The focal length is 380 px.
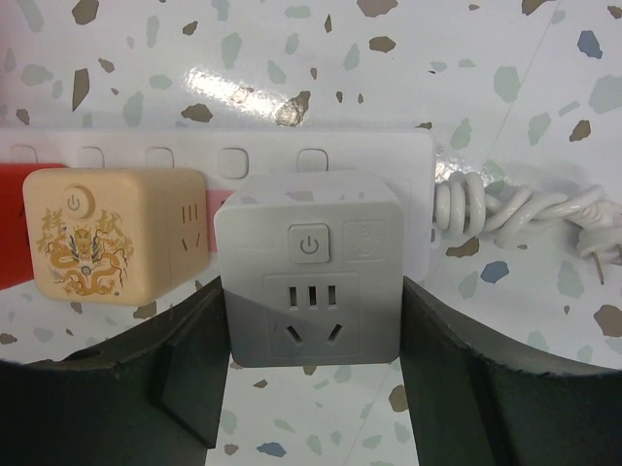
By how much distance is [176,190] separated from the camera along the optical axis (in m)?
0.17

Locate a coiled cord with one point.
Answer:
(486, 210)

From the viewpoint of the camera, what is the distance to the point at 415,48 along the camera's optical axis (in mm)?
205

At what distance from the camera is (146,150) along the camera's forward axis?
20.5 cm

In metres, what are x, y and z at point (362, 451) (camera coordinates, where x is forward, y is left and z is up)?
(0.253, -0.029, -0.142)

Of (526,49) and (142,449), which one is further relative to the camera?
(526,49)

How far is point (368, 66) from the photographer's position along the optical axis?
21.0 cm

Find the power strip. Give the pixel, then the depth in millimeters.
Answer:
(262,155), 197 millimeters

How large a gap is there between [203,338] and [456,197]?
14.0 centimetres

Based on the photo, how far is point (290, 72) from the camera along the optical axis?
0.22 m

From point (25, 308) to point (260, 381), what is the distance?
0.18 metres

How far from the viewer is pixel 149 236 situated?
15.3 cm

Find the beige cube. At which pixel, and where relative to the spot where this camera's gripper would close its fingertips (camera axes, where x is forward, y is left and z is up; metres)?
[101, 233], offset (0.002, 0.085, 0.020)

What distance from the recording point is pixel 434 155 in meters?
0.19

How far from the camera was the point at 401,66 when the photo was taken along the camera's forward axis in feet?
0.68

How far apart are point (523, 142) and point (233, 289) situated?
176 mm

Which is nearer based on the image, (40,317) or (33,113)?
(33,113)

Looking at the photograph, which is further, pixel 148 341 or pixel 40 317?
pixel 40 317

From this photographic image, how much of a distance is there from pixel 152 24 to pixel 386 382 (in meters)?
0.26

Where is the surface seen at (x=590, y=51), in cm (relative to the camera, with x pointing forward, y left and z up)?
(19.4, -14.0, 9.6)
